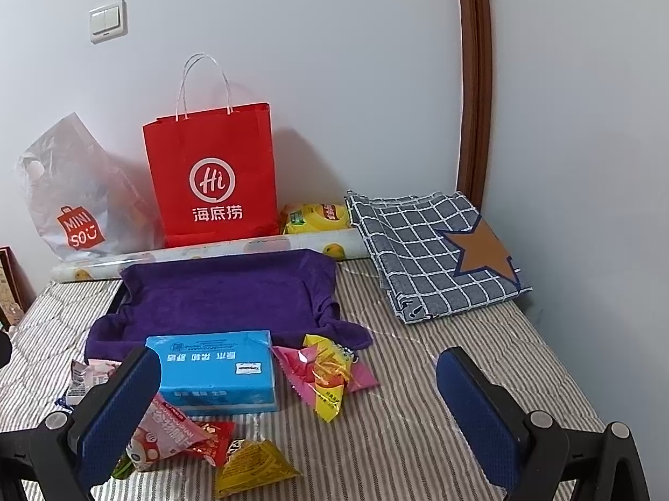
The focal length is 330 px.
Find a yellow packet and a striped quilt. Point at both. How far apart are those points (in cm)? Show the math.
Yellow packet: pixel (333, 363), depth ~ 33.3 cm
Striped quilt: pixel (393, 498), depth ~ 23.9 cm
Gap in the image plane ~ 12.6 cm
Depth gap = 33.3 - 23.9 = 9.4 cm
Total distance = sqrt(gap in the image plane**2 + depth gap**2) = sqrt(12.6**2 + 9.4**2) = 15.7 cm
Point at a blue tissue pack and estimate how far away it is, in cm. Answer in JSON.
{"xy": [217, 372], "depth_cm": 31.9}
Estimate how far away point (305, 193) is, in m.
0.731
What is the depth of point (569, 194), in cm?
41.2
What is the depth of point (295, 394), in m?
0.359
